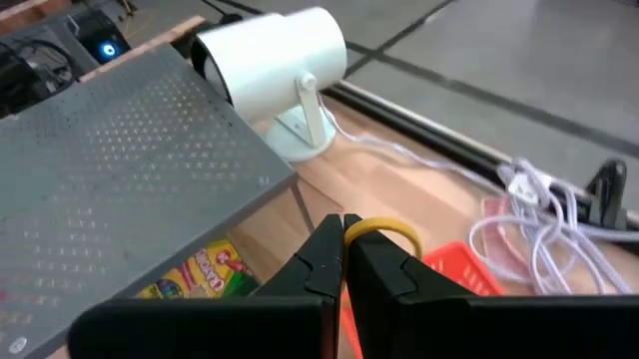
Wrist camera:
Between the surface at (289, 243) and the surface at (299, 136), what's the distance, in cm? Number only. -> 15.4
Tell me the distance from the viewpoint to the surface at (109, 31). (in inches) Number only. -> 76.7
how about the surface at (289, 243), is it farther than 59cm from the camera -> No.
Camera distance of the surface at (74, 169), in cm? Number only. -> 28.5
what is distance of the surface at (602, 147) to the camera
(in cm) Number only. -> 136.2
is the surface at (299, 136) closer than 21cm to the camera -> No.
